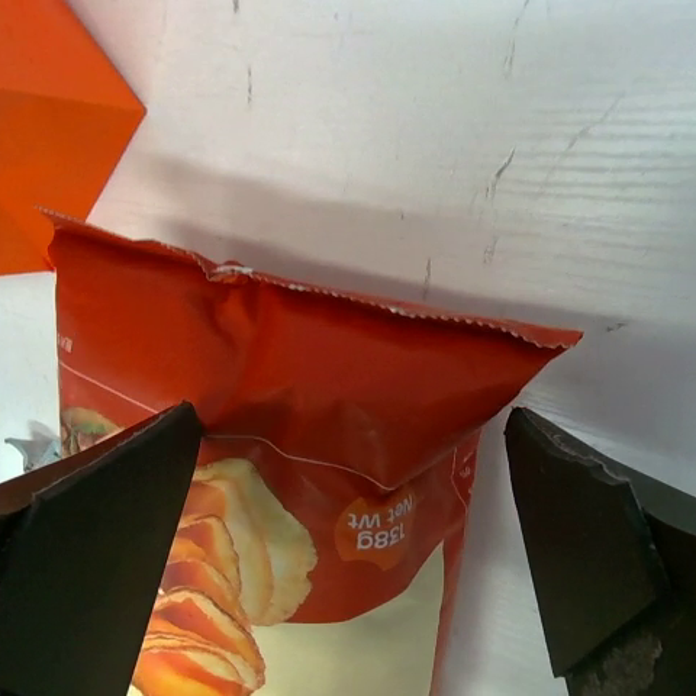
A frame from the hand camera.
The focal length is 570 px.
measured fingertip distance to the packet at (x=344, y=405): 0.6 centimetres.
